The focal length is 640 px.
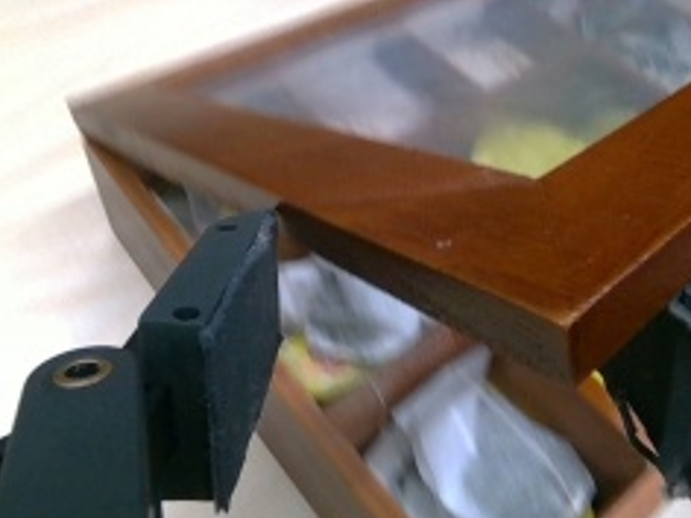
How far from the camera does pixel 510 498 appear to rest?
16.7cm

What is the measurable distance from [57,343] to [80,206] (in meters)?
0.06

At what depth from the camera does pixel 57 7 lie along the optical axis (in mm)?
343

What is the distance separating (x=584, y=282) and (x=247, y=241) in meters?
0.04

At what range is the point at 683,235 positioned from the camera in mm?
68

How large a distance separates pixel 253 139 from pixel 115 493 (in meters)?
0.09

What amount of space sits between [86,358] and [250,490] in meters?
0.14

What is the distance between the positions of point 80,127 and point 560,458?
0.603 ft

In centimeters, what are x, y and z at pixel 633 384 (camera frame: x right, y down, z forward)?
(3.8, 1.6, 8.2)

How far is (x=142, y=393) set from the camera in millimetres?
67

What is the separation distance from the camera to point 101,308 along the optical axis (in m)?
0.23

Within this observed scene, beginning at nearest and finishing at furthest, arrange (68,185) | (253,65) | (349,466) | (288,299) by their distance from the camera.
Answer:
(349,466) < (288,299) < (253,65) < (68,185)

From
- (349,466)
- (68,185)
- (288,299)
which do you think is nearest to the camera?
(349,466)

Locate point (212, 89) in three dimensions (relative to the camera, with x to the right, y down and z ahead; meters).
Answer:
(-0.048, -0.062, 0.231)

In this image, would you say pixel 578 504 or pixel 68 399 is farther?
pixel 578 504

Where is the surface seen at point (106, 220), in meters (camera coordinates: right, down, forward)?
(-0.093, -0.015, 0.255)

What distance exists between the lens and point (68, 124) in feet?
0.94

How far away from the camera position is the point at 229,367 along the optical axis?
7.8 centimetres

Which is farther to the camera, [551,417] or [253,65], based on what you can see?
[253,65]

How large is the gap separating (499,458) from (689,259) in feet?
0.37

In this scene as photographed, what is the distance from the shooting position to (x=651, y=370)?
7.8 centimetres

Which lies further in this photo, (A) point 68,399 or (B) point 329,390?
(B) point 329,390

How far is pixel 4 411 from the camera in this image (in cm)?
20.7
